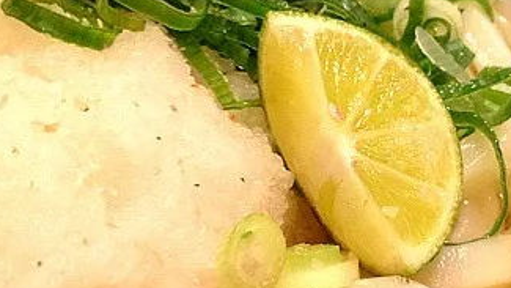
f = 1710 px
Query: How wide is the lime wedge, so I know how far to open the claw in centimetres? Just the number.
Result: 2.3
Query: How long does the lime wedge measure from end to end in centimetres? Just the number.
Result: 4.0
